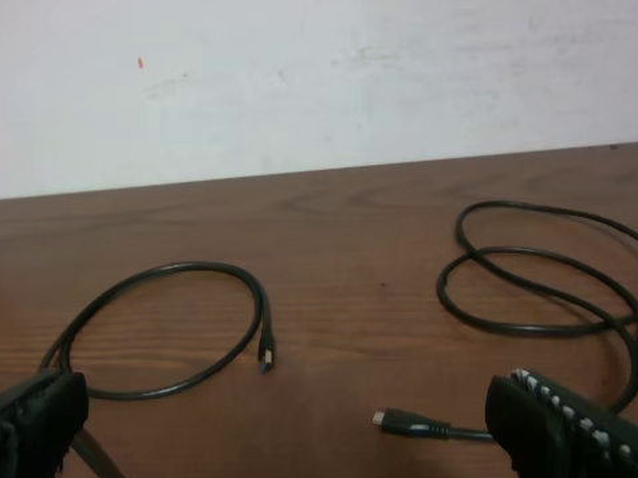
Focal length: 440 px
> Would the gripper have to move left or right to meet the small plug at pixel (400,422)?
Confirmed: right.
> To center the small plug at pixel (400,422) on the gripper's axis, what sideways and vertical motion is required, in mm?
It's 68 mm right and 147 mm down in the gripper's frame.
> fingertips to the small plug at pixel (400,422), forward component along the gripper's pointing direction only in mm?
It's 122 mm.
